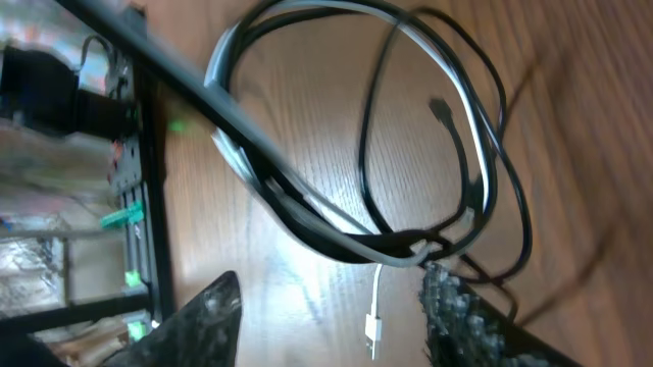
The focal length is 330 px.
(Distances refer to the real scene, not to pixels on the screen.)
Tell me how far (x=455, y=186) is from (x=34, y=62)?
45.7 centimetres

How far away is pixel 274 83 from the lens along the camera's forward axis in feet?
1.220

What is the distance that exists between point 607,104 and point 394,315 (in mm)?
218

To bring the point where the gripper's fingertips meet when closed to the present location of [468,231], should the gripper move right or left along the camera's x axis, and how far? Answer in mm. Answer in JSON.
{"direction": "right", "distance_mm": 111}

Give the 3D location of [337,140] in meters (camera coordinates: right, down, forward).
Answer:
(0.014, -0.041, 0.323)

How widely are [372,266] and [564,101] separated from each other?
0.193 metres

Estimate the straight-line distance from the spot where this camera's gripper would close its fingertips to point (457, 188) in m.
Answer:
0.202

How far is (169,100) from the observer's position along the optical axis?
467 mm

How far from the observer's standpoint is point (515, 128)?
0.813ft

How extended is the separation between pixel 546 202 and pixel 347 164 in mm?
161

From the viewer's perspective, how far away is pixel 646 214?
20.6 cm

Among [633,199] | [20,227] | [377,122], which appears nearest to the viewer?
[633,199]

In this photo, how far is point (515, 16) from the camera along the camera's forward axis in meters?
0.257

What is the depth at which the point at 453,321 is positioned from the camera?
7.3 cm

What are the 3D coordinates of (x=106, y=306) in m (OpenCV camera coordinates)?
(-0.246, 0.141, 0.372)

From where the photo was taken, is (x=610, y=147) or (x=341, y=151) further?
(x=341, y=151)

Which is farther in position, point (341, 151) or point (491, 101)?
point (341, 151)

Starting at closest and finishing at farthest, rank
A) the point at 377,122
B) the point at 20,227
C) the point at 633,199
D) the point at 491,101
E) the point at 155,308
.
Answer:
the point at 633,199 < the point at 491,101 < the point at 377,122 < the point at 155,308 < the point at 20,227

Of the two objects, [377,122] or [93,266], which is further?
[93,266]

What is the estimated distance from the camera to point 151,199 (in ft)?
1.425

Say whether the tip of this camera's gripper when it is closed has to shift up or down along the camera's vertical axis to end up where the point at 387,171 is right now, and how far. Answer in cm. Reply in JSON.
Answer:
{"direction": "up", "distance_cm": 4.4}

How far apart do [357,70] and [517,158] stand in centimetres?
16.3

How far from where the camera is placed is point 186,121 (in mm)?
443

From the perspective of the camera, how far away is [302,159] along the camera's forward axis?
0.341m

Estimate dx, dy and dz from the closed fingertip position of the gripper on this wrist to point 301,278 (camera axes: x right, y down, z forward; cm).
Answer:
(-2.1, 6.0, 23.0)

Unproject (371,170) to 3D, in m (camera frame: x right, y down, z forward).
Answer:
(0.044, -0.010, 0.301)

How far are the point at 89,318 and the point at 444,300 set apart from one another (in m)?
0.413
